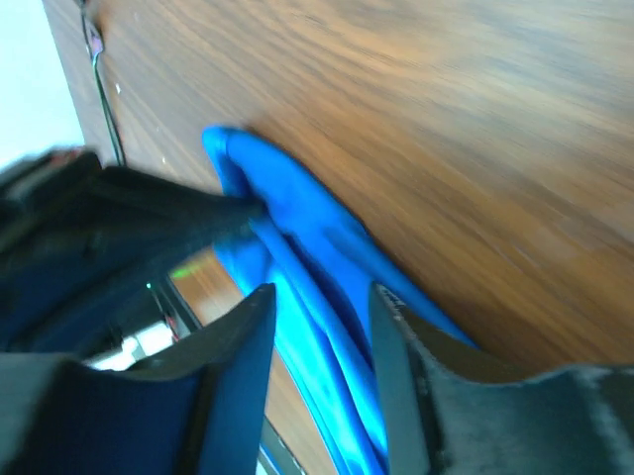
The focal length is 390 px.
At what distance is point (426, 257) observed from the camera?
0.13 metres

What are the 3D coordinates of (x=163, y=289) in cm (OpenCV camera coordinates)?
(-19.8, 5.6, 47.7)

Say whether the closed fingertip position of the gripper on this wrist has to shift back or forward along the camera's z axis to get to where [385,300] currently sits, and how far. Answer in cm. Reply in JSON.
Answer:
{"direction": "back", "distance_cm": 2.4}

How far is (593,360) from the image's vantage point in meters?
0.10

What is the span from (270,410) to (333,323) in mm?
232

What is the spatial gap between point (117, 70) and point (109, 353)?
1.028ft

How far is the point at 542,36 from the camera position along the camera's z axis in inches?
3.28

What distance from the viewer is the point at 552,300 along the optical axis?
0.10m

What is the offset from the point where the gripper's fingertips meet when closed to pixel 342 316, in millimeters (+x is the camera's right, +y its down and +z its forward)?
(9, 13, 16)

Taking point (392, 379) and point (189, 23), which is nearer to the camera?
point (392, 379)

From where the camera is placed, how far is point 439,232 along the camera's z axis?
0.13 meters

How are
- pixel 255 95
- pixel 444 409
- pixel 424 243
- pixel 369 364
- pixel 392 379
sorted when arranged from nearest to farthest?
pixel 444 409 → pixel 392 379 → pixel 424 243 → pixel 369 364 → pixel 255 95

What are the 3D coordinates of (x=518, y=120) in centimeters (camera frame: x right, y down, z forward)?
(4.7, -3.0, 9.4)

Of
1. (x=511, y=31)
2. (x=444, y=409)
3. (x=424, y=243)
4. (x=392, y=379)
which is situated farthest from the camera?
(x=424, y=243)

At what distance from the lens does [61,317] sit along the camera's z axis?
145 millimetres

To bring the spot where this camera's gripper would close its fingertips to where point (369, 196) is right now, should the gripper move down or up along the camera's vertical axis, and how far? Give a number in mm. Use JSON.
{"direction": "up", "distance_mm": 35}

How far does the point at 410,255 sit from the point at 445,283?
0.02m

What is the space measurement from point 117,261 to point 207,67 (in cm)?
11.0

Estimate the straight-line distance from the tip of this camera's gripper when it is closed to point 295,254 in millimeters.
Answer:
36

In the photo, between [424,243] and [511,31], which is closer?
[511,31]

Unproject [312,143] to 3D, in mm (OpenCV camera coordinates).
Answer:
(-5, -41, 159)

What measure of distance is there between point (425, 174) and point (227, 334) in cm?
7.5

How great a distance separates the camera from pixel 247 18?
16.0 centimetres

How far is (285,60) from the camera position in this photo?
0.15m

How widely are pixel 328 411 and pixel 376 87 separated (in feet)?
0.49

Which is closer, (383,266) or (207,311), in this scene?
(383,266)

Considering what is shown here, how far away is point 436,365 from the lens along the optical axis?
0.07 m
